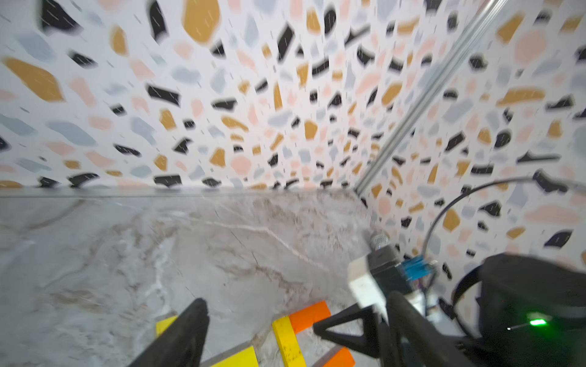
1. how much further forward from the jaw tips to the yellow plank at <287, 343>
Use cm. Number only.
13.3
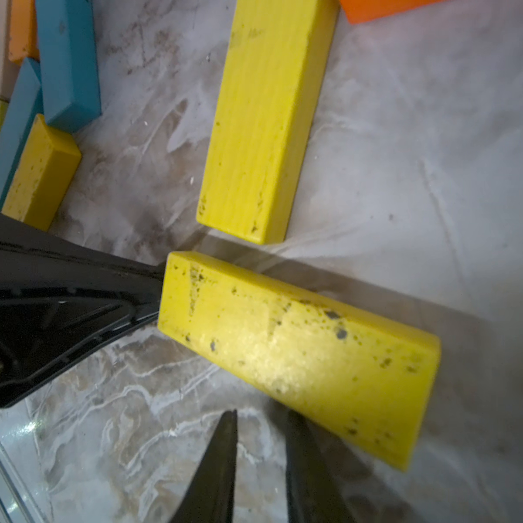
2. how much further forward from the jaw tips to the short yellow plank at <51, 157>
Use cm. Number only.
9.7
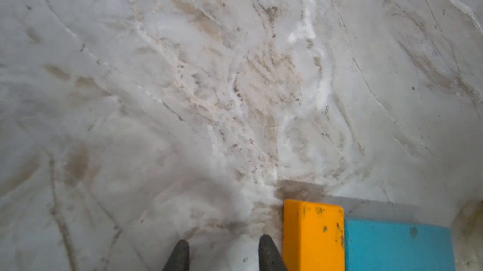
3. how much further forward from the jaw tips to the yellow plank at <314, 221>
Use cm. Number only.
1.4
